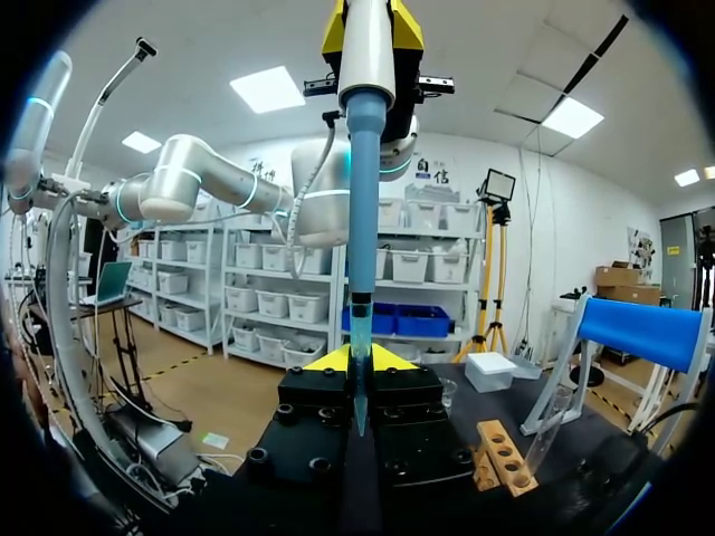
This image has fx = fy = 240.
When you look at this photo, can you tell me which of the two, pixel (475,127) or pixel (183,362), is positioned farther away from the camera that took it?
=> pixel (475,127)
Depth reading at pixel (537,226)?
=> about 218 centimetres
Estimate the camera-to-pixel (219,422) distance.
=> about 103 centimetres
